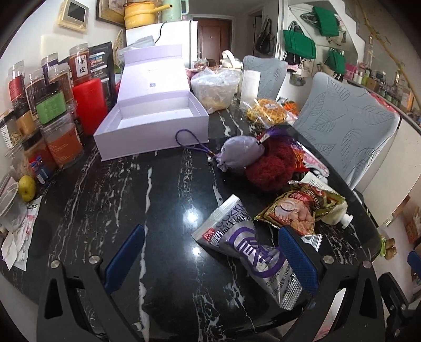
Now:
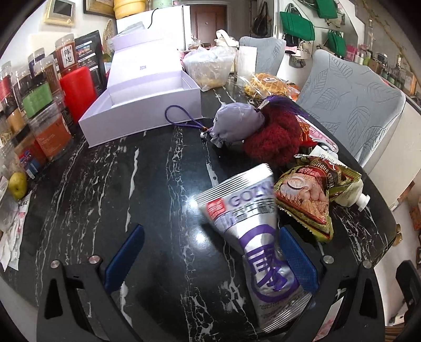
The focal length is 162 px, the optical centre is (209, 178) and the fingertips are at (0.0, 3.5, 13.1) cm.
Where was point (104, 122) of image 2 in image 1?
[118, 139]
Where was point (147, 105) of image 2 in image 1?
[159, 128]
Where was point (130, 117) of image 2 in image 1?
[143, 137]
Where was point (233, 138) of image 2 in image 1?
[237, 165]
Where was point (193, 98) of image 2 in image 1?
[202, 124]
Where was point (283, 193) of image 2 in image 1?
[277, 214]
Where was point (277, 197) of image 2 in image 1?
[271, 217]
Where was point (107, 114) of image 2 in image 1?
[121, 132]
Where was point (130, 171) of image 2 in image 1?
[145, 188]
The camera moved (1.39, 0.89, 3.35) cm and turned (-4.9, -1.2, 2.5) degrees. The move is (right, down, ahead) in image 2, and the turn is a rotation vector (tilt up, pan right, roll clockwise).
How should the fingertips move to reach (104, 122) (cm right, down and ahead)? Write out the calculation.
In image 1: (118, 139)
Lens distortion: too large to triangulate
Depth ≈ 21.8 cm
Right of the camera ≈ -17.6 cm
Down from the camera ≈ -9.4 cm
From the fingertips = (right, down, depth) − fingertips = (-17.6, -9.4, 21.8) − (0.0, 3.5, 13.1) = (-17.6, -12.9, 8.7) cm
Between the fingers? no
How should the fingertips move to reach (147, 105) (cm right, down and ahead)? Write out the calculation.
In image 1: (159, 128)
Lens distortion: too large to triangulate
Depth ≈ 22.8 cm
Right of the camera ≈ -10.0 cm
Down from the camera ≈ -11.6 cm
From the fingertips = (right, down, depth) − fingertips = (-10.0, -11.6, 22.8) − (0.0, 3.5, 13.1) = (-10.0, -15.1, 9.7) cm
Between the fingers? no
